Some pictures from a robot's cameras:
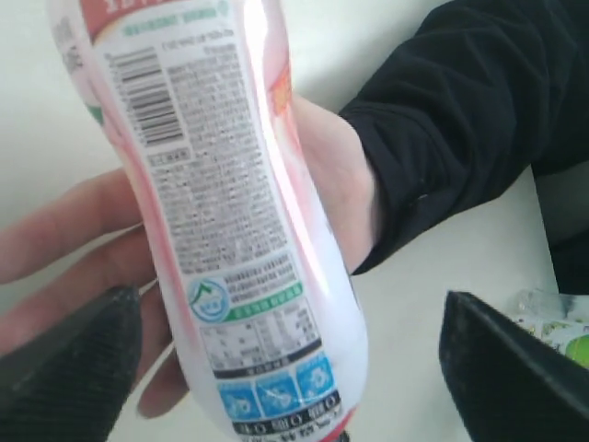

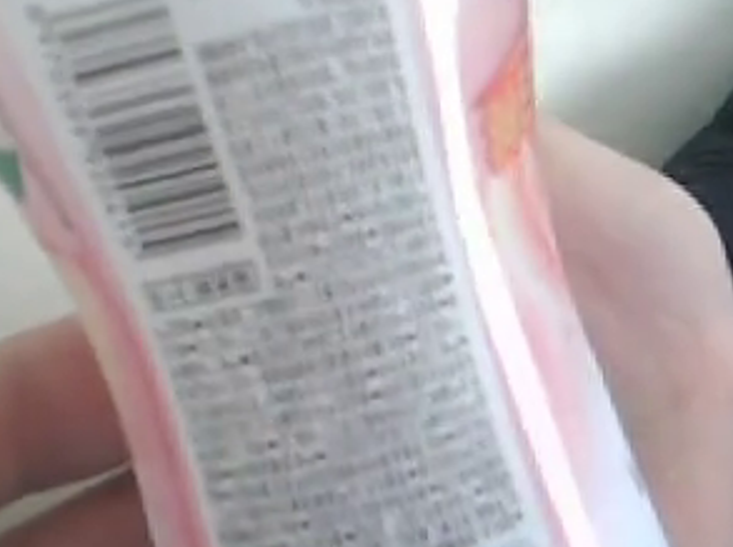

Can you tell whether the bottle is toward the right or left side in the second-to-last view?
left

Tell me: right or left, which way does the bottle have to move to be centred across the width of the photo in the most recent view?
right

